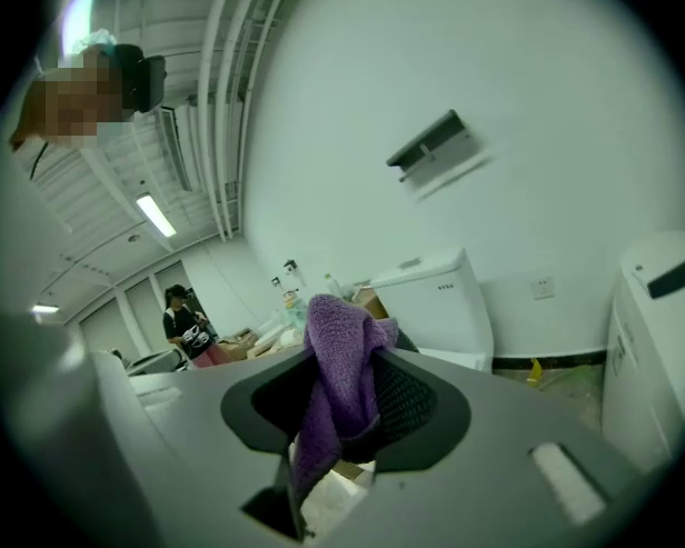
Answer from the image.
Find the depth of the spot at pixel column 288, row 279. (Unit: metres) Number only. 2.38
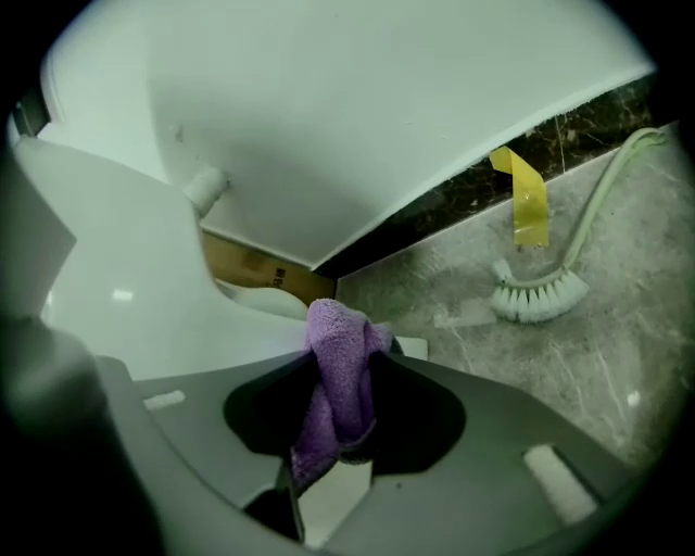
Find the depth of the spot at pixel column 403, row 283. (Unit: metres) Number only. 0.33
